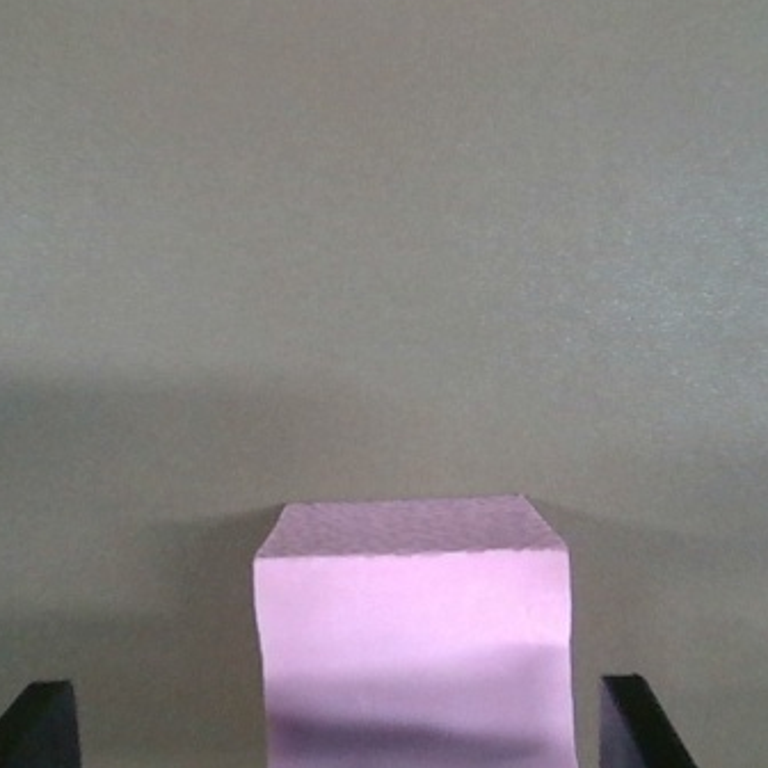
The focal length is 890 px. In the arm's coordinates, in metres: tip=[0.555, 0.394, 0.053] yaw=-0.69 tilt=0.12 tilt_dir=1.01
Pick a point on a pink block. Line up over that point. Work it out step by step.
Pink block: pixel (412, 696)
Spot straight below the gripper: (340, 691)
Error right in the image ≈ 0.014 m
Error up in the image ≈ 0.001 m
Image right, in the arm's axes = (cos(yaw), sin(yaw)) = (cos(-0.69), sin(-0.69)) = (0.771, -0.637)
Image up, in the arm's axes = (-sin(yaw), cos(yaw)) = (0.637, 0.771)
Move = error right × image right + error up × image up = 0.014 × (0.771, -0.637) + 0.001 × (0.637, 0.771) = (0.011, -0.008) m
Goal = tip + move = (0.555, 0.394) + (0.011, -0.008) = (0.566, 0.386) m
Length of the move = √(0.011² + (-0.008)²) = 0.014 m
Lined up to begin with (within 0.02 m)? 0.014 < 0.02, so yes
